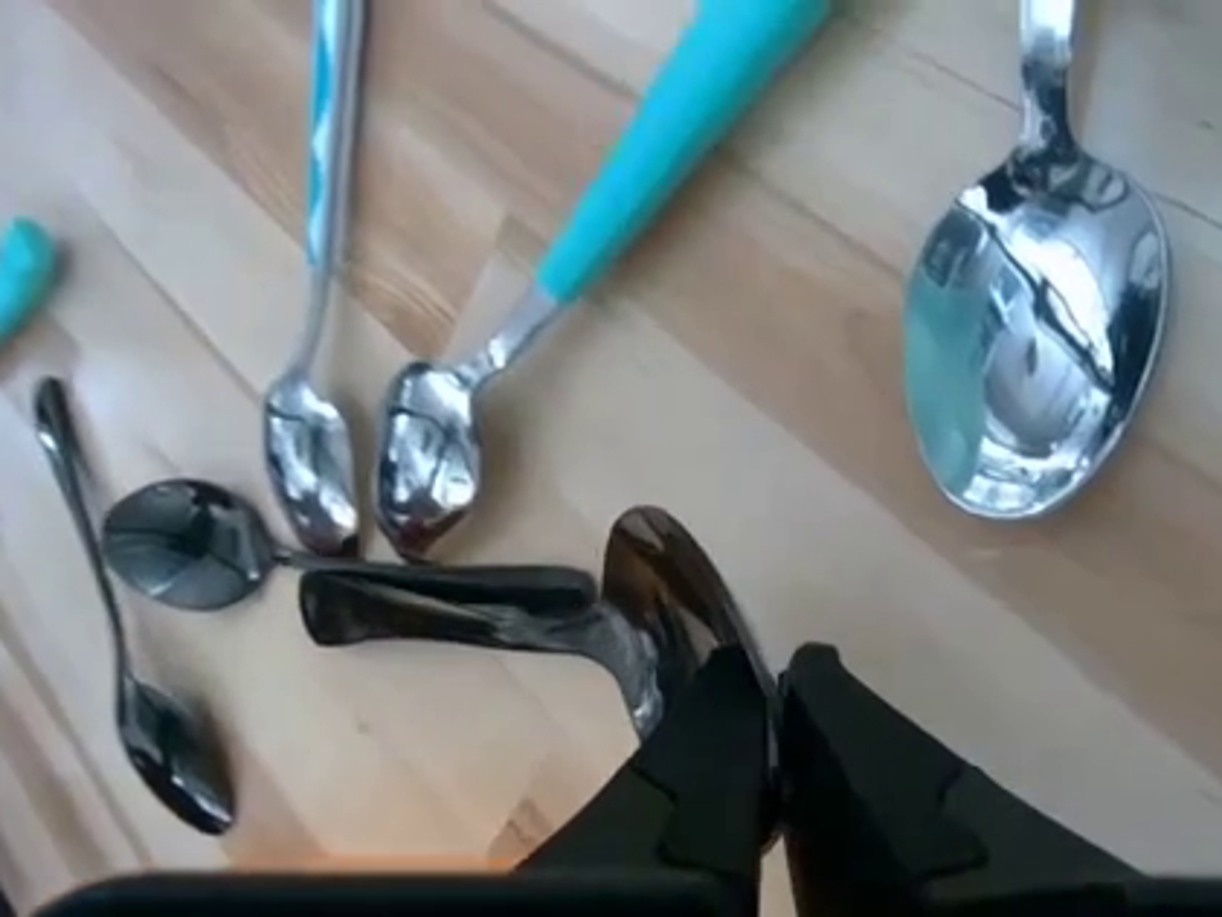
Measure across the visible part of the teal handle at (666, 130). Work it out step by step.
Actual size: about 1.5 cm
Endpoints: (639, 106), (700, 159)
Apparent size = sqrt((700 - 639)^2 + (159 - 106)^2) = 81 px
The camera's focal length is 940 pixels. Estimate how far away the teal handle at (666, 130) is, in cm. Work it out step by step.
Depth = focal length * actual size / apparent size = 940 * 1.5 / 81 = 17.4 cm
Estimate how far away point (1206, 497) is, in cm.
13.9
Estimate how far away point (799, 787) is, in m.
0.09
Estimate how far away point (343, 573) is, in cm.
23.7
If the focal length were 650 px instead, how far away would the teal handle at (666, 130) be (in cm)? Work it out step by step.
Depth = focal length * actual size / apparent size = 650 * 1.5 / 81 = 12.0 cm
